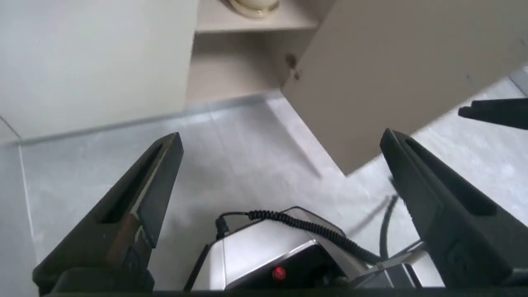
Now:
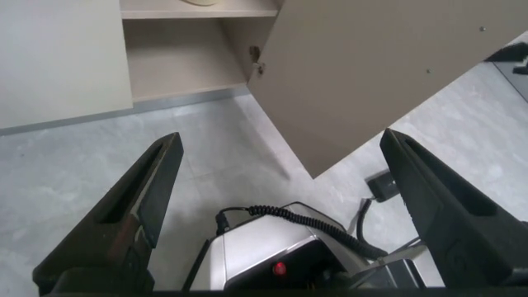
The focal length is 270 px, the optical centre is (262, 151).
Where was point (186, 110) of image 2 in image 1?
[223, 113]
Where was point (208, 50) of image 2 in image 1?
[245, 58]
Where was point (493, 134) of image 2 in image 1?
[504, 135]
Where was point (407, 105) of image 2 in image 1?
[448, 105]
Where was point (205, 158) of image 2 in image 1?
[243, 159]
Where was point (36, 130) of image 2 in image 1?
[94, 133]
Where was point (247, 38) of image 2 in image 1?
[284, 49]
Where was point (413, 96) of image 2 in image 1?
[454, 98]
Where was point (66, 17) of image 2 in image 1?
[153, 32]
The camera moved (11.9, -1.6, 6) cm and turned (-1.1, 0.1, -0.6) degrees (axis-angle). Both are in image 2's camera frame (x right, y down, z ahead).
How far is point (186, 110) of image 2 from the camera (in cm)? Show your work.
Match in image 1: (223, 113)
Lens distortion: small
With the camera's turn undone = (223, 113) rotated by (1.1, -0.1, 0.6) degrees = (223, 107)
Disparity in x = 223 − 186 = 37 px
Pixels from centre = 223 − 262 = -39 px
Depth = (focal length × move right − pixels from centre × move ahead) / disparity = (270 × 11.9 − (-39) × 6) / 37 = (3213 − (-234)) / 37 = 3447 / 37 = 93.2 cm
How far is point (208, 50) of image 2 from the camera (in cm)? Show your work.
Match in image 1: (245, 58)
Lens distortion: small
With the camera's turn undone = (245, 58) rotated by (1.1, -0.1, 0.6) degrees = (245, 52)
Disparity in x = 245 − 208 = 37 px
Pixels from centre = 245 − 262 = -17 px
Depth = (focal length × move right − pixels from centre × move ahead) / disparity = (270 × 11.9 − (-17) × 6) / 37 = (3213 − (-102)) / 37 = 3315 / 37 = 89.6 cm
